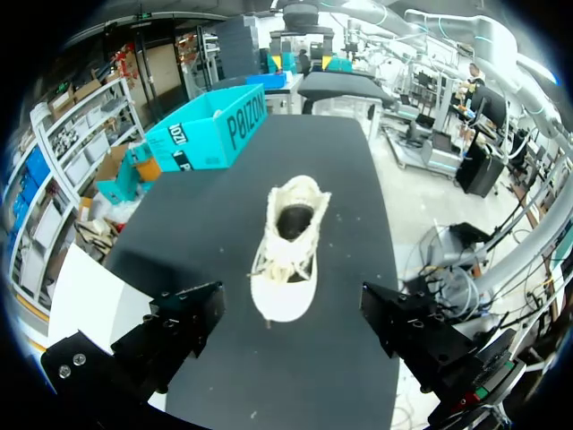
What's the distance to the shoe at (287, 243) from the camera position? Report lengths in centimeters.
23.8

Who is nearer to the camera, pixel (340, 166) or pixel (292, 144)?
pixel (340, 166)

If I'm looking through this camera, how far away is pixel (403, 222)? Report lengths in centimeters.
124.8

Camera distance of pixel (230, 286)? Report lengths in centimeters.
29.0

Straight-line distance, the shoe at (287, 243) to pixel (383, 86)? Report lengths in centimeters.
513.1

